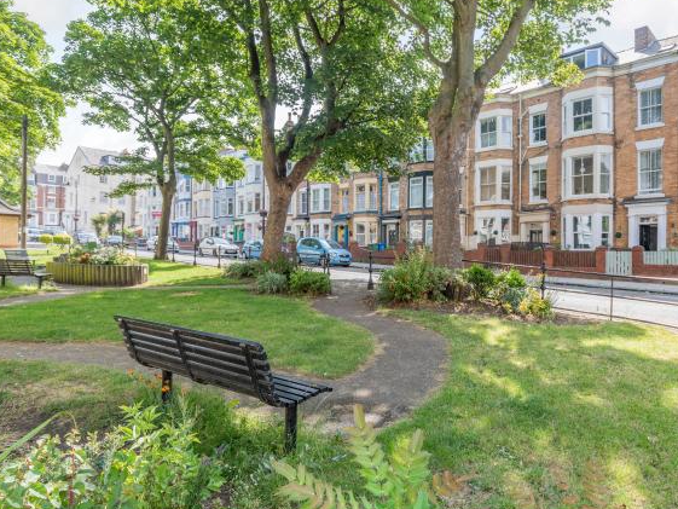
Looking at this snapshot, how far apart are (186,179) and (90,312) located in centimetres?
6041

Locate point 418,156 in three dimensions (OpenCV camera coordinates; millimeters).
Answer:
(3554, -4347, 20350)

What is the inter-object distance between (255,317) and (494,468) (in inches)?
273

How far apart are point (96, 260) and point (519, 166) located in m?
24.6

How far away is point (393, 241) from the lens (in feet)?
120

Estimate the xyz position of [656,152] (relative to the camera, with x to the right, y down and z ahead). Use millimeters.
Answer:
(16689, -5329, 23663)

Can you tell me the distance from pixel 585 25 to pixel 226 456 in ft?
57.0

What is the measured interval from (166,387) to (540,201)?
27930 millimetres

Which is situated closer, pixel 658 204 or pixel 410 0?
pixel 410 0

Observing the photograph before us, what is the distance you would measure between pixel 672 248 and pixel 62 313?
2544 cm

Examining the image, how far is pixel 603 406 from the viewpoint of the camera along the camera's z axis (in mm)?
4624

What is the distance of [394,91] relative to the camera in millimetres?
16963

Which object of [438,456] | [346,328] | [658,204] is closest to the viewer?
[438,456]

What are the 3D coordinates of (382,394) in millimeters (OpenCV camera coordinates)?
(499, 1599, 5201)

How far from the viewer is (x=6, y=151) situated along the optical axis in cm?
2922

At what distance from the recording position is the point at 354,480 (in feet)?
10.4

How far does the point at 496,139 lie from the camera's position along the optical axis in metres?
30.2

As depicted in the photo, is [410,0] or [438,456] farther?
[410,0]

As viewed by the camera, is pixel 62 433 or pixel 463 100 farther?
pixel 463 100

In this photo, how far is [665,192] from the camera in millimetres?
22932

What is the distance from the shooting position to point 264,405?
4.83 metres

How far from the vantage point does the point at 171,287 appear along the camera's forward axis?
15503 millimetres

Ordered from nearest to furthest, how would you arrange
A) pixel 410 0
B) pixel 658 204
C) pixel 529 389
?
pixel 529 389 < pixel 410 0 < pixel 658 204
